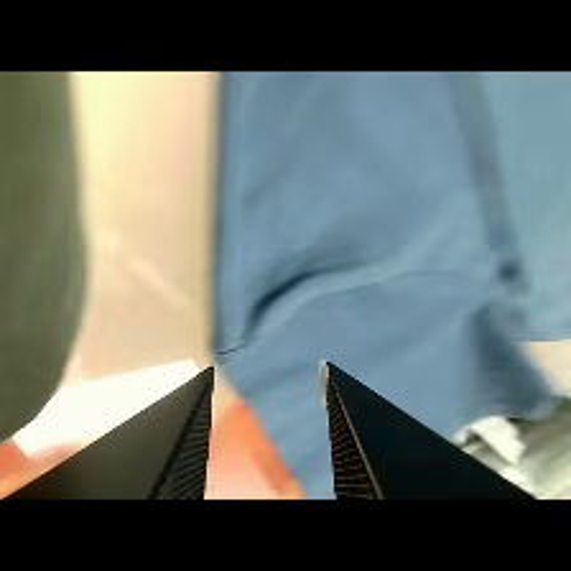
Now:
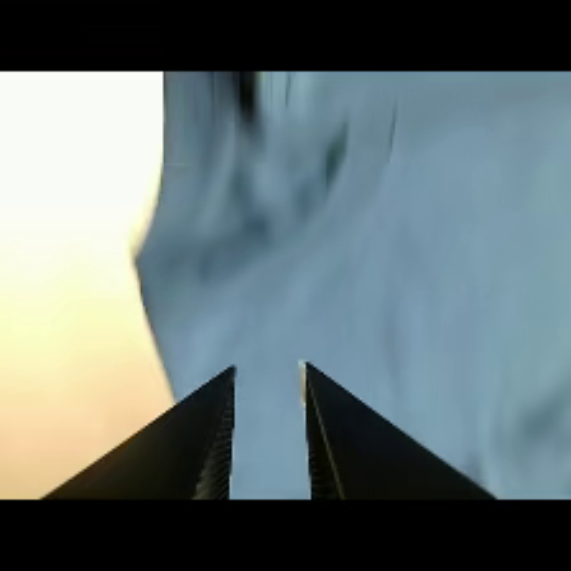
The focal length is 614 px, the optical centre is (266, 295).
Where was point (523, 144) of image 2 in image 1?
out of view
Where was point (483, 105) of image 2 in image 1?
out of view
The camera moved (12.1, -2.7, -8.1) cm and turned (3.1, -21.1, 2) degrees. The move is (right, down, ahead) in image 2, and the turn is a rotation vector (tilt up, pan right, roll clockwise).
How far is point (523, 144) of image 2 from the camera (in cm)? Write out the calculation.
In image 1: out of view, so can't triangulate
Estimated depth ≈ 30.2 cm
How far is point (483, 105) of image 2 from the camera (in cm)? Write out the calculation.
In image 1: out of view, so can't triangulate
Estimated depth ≈ 28.6 cm
